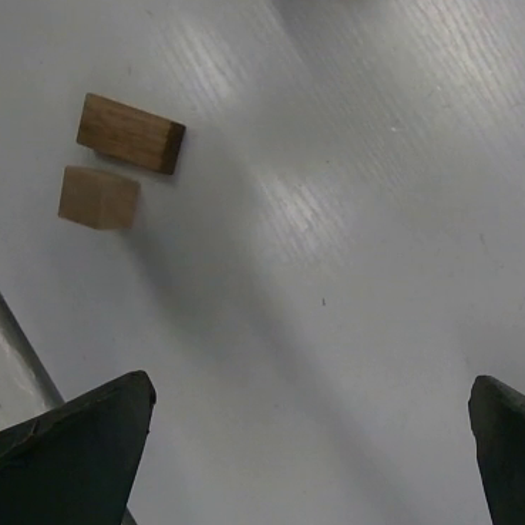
Horizontal position check: is the cube seen at <98, 198> right or left of the white worktop seen at <460, 192> in the image?
Left

The long block seen at <130, 133> wider than 2 centimetres? Answer yes or no.
Yes

Answer right or left: where is the white worktop seen at <460, 192> relative to the long block seen at <130, 133> in the photo?
Right

